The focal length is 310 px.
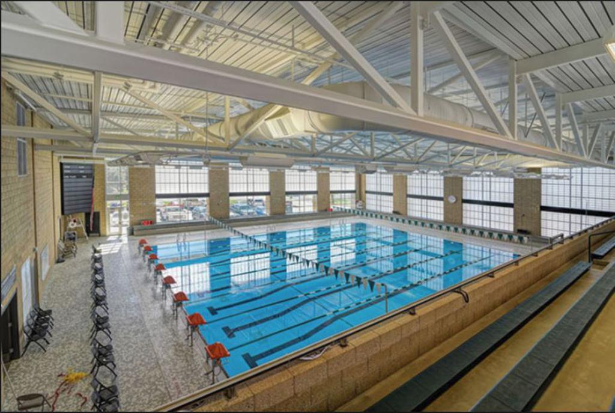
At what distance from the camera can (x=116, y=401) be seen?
474cm

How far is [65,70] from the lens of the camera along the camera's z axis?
500cm

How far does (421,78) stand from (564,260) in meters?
6.56

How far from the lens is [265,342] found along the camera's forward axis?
7.72 m

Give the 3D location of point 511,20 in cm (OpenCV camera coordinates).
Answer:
(225, -204, 344)

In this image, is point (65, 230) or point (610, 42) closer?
point (610, 42)

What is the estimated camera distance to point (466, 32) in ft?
13.9

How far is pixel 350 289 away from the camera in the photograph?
36.0ft

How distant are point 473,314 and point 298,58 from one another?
4.73 meters

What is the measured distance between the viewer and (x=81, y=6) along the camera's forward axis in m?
3.56

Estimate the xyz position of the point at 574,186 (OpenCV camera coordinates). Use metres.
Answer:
(15.11, -1.16, 17.70)

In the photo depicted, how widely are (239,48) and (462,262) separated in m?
13.4

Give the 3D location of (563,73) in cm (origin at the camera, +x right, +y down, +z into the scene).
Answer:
(414, -216, 507)

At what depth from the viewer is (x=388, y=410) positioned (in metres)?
2.72

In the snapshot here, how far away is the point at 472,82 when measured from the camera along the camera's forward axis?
3365mm

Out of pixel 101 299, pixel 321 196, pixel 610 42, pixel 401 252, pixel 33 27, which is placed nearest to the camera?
pixel 33 27

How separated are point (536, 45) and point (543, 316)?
373cm

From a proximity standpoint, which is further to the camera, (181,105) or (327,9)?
(181,105)

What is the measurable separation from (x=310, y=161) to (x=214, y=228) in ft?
33.1

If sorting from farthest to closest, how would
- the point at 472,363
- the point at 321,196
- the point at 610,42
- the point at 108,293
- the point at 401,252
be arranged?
the point at 321,196 → the point at 401,252 → the point at 108,293 → the point at 472,363 → the point at 610,42

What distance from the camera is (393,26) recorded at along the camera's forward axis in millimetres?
4090

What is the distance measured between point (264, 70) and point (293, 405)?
5.15 metres

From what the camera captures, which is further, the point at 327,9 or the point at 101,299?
the point at 101,299
